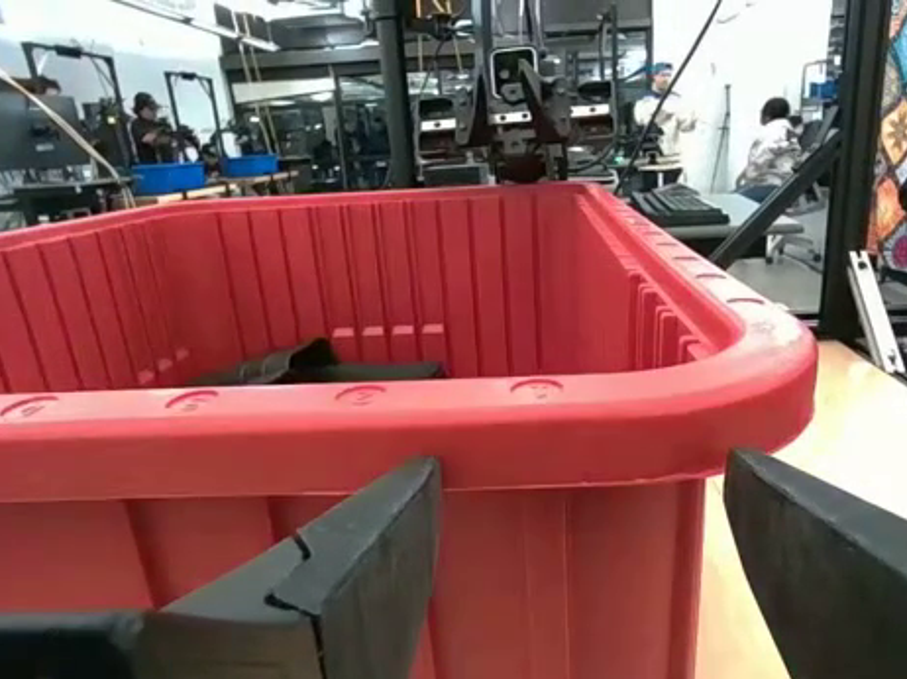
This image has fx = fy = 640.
The bin at pixel 607,450 sits 12.4 cm from the camera.
The sideways correction needed to align the end effector with the bin at pixel 607,450 is 0.7 cm to the right.
